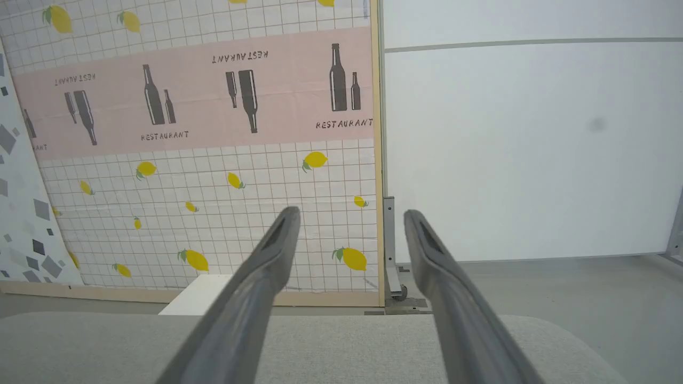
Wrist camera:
Operator: How far away from the viewer does the surface at (335, 206) sit? In m, please.
Robot: 0.859 metres
Operator: camera to the surface at (272, 118) distance pls
In m, please.
Robot: 0.808 metres
Operator: Quick check: how far is the plain white wall panel seen at (533, 149) from the surface at (237, 328)? In m, please.
Robot: 1.133 metres
Operator: depth of the surface at (137, 287)
In m, please.
Robot: 1.031 metres
Operator: Quick check: how far is the surface at (71, 132) from the surface at (335, 206)? In m, please.
Robot: 0.949 metres
Operator: Checking: how far is the plain white wall panel seen at (533, 149) from my camera right now? In m, please.
Robot: 0.929 metres
